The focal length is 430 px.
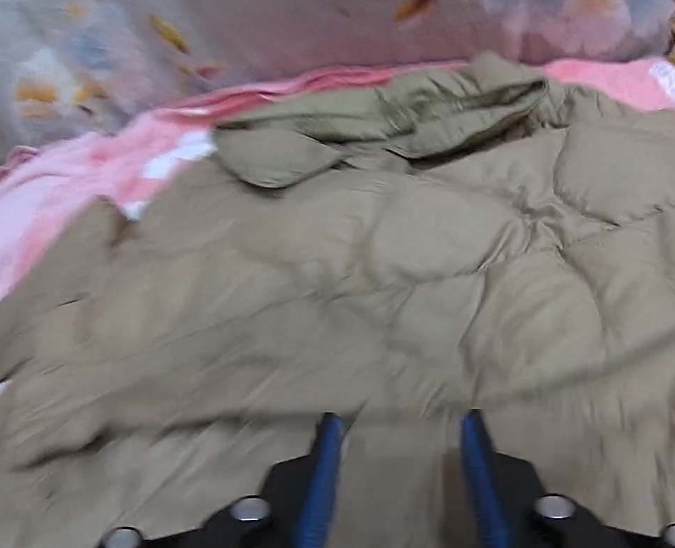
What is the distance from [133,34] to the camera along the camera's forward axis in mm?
455

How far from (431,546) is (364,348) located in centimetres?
8.4

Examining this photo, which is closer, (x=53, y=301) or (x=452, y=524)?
(x=452, y=524)

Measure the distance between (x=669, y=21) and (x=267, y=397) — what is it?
1.735 ft

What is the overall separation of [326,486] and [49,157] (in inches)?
23.56

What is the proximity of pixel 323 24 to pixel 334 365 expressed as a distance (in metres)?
0.393

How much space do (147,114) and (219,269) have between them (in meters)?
0.415

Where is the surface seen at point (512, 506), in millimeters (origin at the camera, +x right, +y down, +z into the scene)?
(32, 44, 69)

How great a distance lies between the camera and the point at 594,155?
191mm

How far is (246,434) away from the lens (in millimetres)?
147

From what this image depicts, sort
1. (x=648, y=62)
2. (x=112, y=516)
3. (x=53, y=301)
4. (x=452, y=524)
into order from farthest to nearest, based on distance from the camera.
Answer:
1. (x=648, y=62)
2. (x=53, y=301)
3. (x=112, y=516)
4. (x=452, y=524)

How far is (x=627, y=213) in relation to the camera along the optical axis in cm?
17.0

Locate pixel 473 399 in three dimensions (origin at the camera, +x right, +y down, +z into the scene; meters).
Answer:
(0.044, 0.040, 0.132)

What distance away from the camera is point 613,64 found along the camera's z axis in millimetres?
348

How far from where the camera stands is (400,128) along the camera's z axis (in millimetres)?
289

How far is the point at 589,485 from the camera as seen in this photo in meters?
0.096

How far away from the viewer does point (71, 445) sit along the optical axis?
0.158 metres

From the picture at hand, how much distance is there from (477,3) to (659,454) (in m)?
0.415

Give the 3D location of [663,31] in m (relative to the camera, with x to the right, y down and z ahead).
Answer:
(0.342, -0.287, 0.327)

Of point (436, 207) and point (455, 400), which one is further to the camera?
point (436, 207)

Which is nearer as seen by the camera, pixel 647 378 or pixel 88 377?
pixel 647 378

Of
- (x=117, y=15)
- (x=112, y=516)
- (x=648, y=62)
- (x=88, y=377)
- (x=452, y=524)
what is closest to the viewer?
(x=452, y=524)

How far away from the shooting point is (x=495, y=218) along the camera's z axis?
197 millimetres
